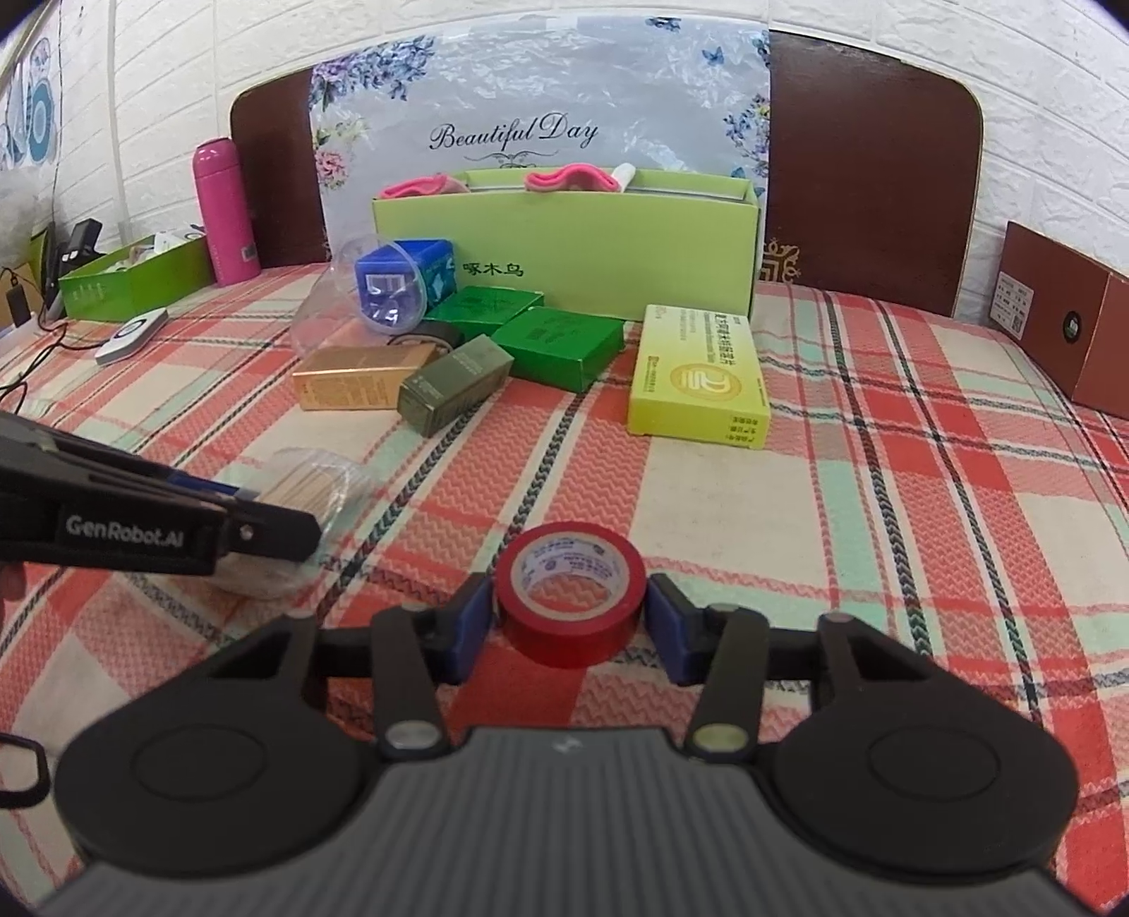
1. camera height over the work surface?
The camera is 5.6 inches above the work surface.
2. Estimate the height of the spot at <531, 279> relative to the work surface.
Measured up from the work surface, the spot at <531, 279> is at 1.1 inches.
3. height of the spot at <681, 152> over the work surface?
The spot at <681, 152> is 4.4 inches above the work surface.
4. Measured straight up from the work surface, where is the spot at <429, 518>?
Measured up from the work surface, the spot at <429, 518> is at 0.0 inches.
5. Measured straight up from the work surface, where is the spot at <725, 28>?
Measured up from the work surface, the spot at <725, 28> is at 9.4 inches.
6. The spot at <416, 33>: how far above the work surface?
Measured up from the work surface, the spot at <416, 33> is at 10.2 inches.
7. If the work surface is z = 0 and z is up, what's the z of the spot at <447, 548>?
The spot at <447, 548> is 0.0 inches above the work surface.
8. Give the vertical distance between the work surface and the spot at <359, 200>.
Relative to the work surface, the height of the spot at <359, 200> is 2.6 inches.
